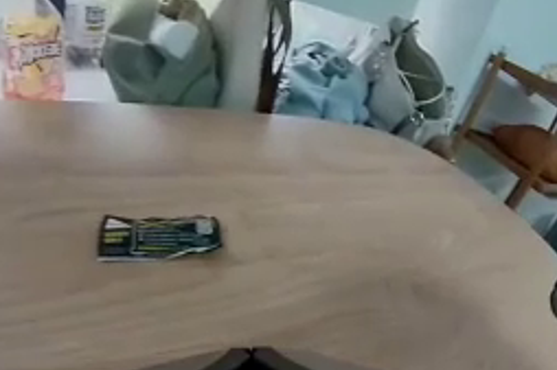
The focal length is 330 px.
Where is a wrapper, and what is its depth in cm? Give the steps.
Location: (156, 237)
Opposite edges: (97, 237), (222, 237)
Size in the image = 222 − 97 = 125 px
Real size ≈ 8.8 cm
Distance = focal length × real size / size in the image = 330 × 8.8 / 125 = 23.2 cm
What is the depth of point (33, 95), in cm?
43.5
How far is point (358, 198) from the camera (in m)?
0.362
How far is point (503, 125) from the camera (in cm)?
92.5
